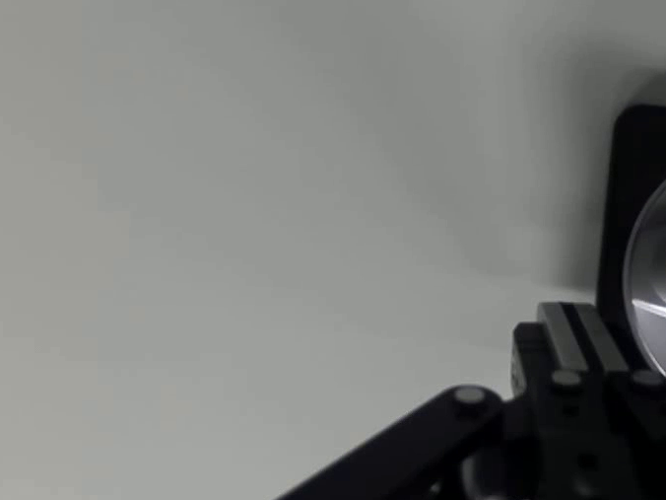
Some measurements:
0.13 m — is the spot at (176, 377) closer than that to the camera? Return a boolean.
False
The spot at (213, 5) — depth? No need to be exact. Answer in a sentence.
The distance between the lens and the spot at (213, 5) is 0.20 m.
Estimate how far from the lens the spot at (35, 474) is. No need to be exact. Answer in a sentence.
The depth of the spot at (35, 474) is 0.22 m.
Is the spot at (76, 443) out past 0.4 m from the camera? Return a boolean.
False
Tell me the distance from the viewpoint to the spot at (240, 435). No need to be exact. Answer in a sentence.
The camera is separated from the spot at (240, 435) by 0.20 m.
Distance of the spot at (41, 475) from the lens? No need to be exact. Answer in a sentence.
From the lens, the spot at (41, 475) is about 0.22 m away.
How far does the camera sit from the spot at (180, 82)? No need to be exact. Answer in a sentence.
The spot at (180, 82) appears at a camera distance of 0.20 m.
